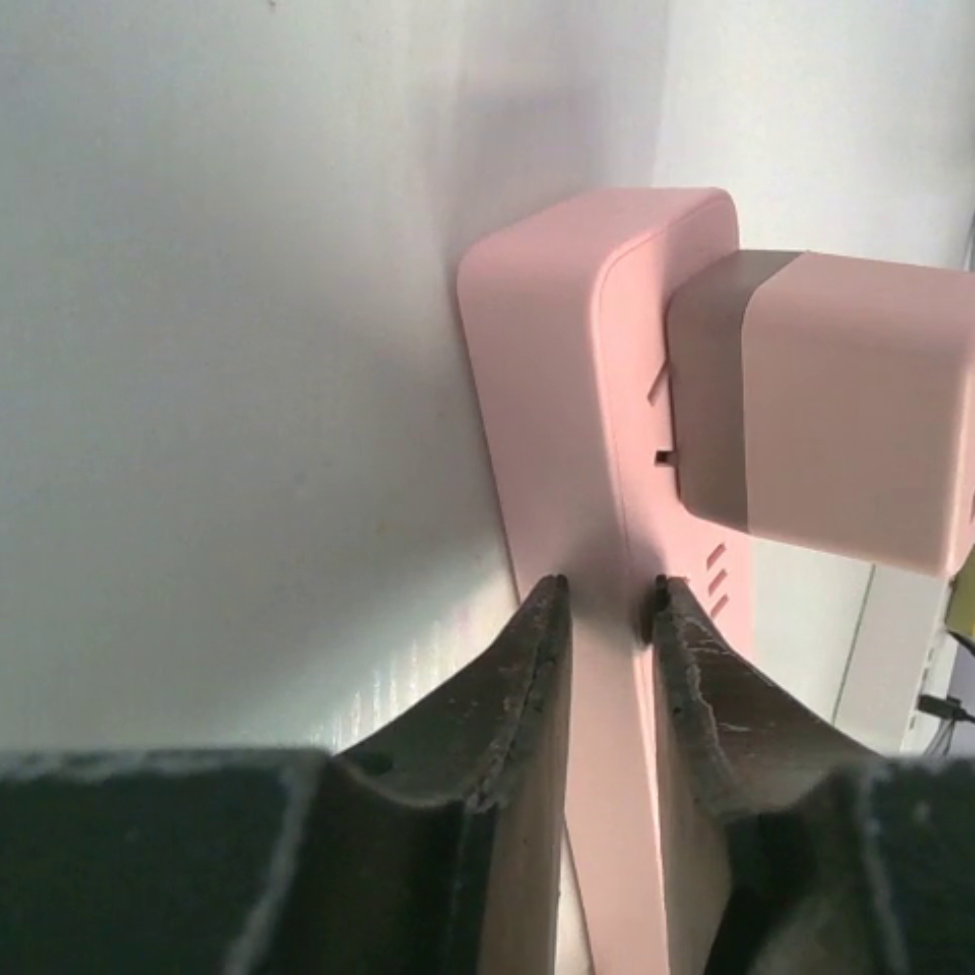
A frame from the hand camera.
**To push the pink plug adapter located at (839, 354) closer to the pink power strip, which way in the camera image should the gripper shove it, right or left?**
left

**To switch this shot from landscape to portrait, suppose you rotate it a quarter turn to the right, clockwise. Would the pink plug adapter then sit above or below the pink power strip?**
below

